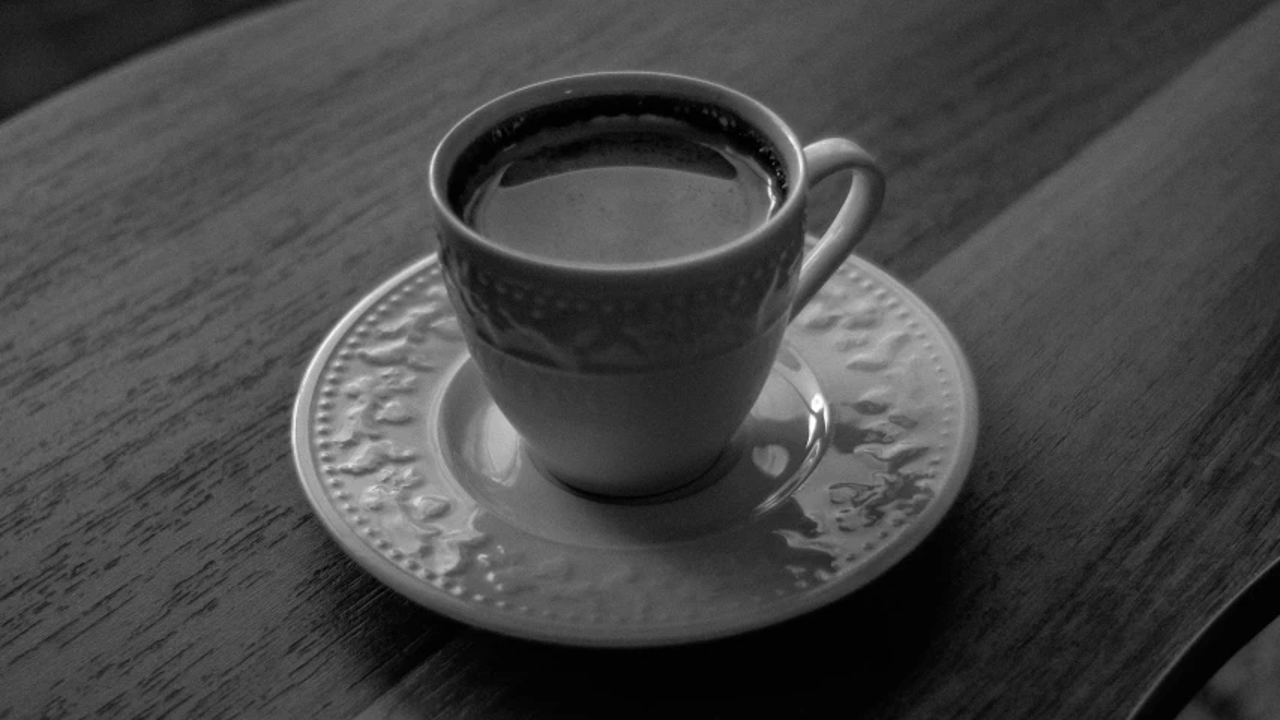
<question>How far off is the cup at [641, 297] from the saucer at [647, 555]?</question>
<answer>4.7 cm</answer>
<question>Work out how far the cup rim at [606, 89] is from the camera's viewpoint.</question>
<answer>35.7 cm</answer>
<question>What's the grasp width for the cup at [641, 297]?</question>
<answer>6.8 cm</answer>
<question>length the saucer rim at [626, 636] please</question>
<answer>10.6 cm</answer>
<question>What is the true length of the saucer at [647, 555], not its size in pixels?</question>
<answer>11.9 cm</answer>
